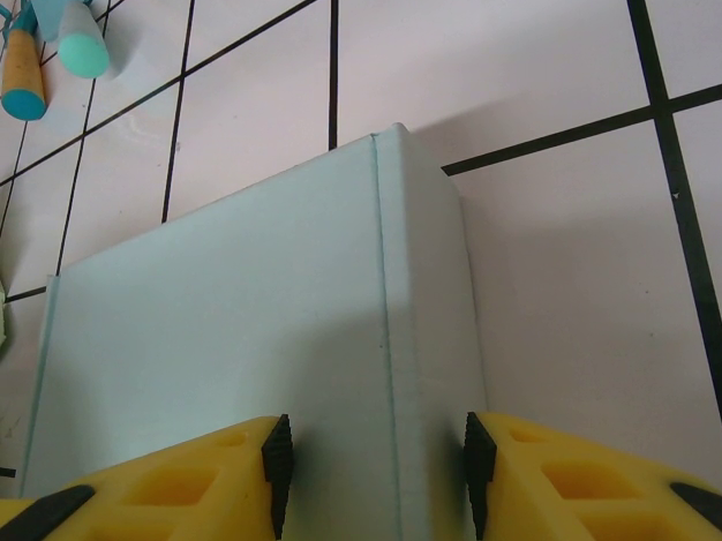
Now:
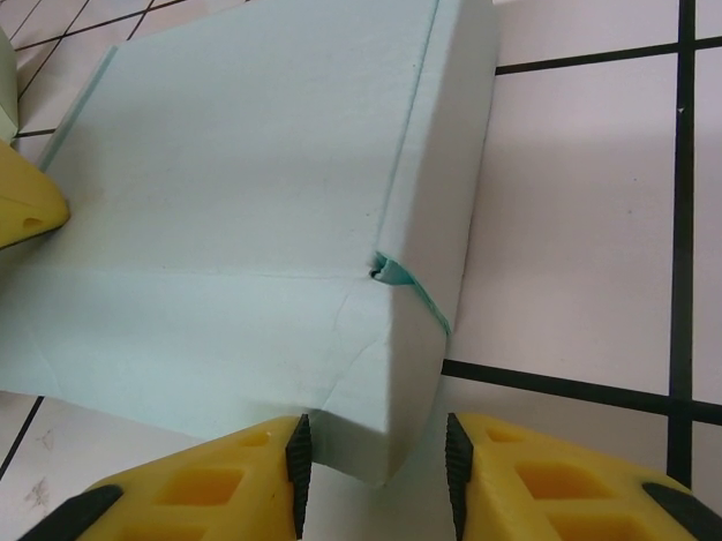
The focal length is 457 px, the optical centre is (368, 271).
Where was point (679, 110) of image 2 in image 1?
[675, 194]
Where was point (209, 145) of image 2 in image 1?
[189, 376]
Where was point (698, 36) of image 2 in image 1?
[672, 95]
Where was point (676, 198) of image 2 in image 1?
[700, 313]
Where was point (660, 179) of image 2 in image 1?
[675, 289]
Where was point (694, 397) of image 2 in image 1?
out of view
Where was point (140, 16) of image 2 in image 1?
[78, 143]
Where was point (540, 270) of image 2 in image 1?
[571, 418]
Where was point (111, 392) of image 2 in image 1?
out of view
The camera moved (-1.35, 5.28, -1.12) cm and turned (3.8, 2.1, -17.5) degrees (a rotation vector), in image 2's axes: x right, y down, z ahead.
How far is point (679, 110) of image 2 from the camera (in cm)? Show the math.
In image 1: (675, 194)
Lens distortion: small
Corrected for the turn = (675, 194) rotated by (-3.8, -2.1, 17.5) degrees = (655, 316)
Disparity in y = 316 - 110 = 206 px
Pixels from centre = 316 - 271 = 45 px
Depth = (focal length * move down - pixels from centre * move ahead) / disparity = (457 * 5.28 - 45 * (-1.12)) / 206 = (2412.96 - (-50.4)) / 206 = 2463.36 / 206 = 12.0 cm
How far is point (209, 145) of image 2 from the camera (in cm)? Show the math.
In image 1: (189, 376)
Lens distortion: small
Corrected for the turn = (189, 376) rotated by (-3.8, -2.1, 17.5) degrees = (138, 346)
Disparity in y = 346 - 145 = 201 px
Pixels from centre = 346 - 271 = 75 px
Depth = (focal length * move down - pixels from centre * move ahead) / disparity = (457 * 5.28 - 75 * (-1.12)) / 201 = (2412.96 - (-84)) / 201 = 2496.96 / 201 = 12.4 cm
